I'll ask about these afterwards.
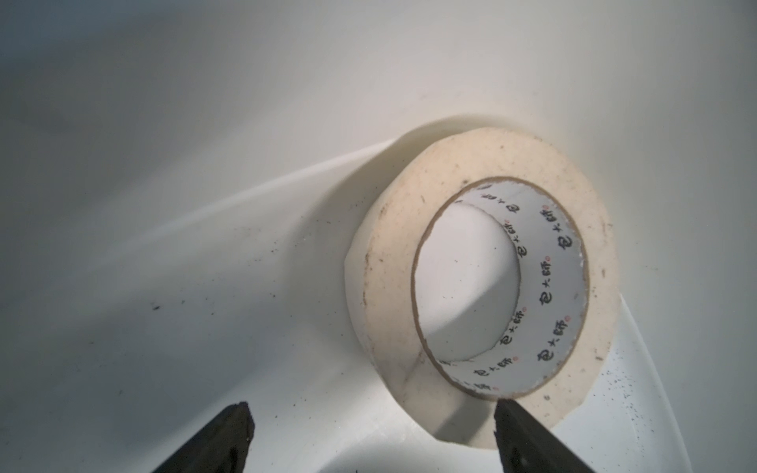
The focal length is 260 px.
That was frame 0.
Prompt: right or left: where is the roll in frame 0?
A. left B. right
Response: B. right

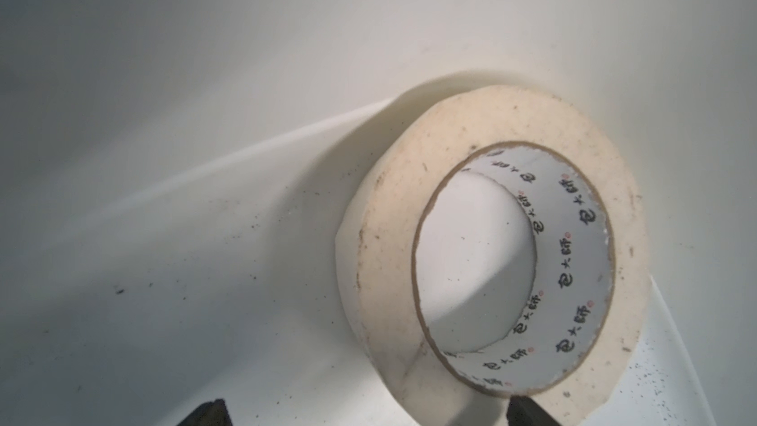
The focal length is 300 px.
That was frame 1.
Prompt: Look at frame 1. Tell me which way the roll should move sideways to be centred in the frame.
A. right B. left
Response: B. left

